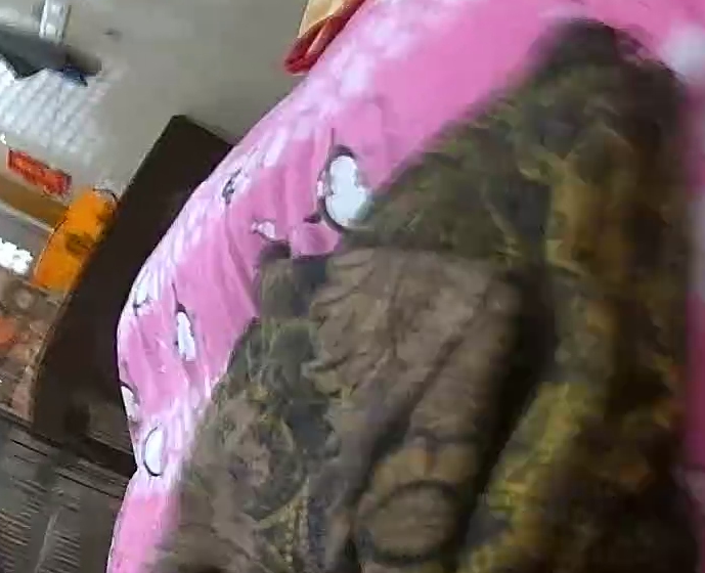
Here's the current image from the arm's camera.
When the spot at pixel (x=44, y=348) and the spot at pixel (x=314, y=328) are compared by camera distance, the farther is the spot at pixel (x=44, y=348).
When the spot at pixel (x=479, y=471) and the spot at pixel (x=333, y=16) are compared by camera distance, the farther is the spot at pixel (x=333, y=16).
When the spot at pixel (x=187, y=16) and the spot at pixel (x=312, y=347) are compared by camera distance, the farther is the spot at pixel (x=187, y=16).
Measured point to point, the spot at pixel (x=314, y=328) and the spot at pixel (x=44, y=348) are 151 cm apart.
